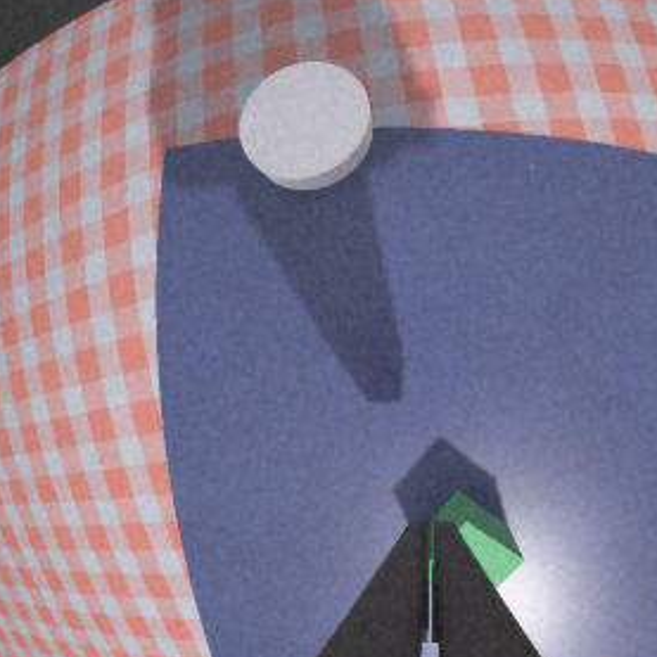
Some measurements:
Where along the depth axis is the block seen at x=482, y=539, counting from the camera?
[A] 3 cm [B] 13 cm [C] 6 cm [D] 1 cm
Answer: B
The cap seen at x=307, y=124 — depth?
[A] 7 cm [B] 10 cm [C] 15 cm [D] 23 cm
Answer: C
Can you tell how far the point at x=582, y=454 is from the camera?
[A] 6 cm [B] 24 cm [C] 10 cm [D] 15 cm
Answer: D
Which one is closer up, the point at x=570, y=356 or the point at x=107, y=269?
[A] the point at x=107, y=269 [B] the point at x=570, y=356
Answer: B
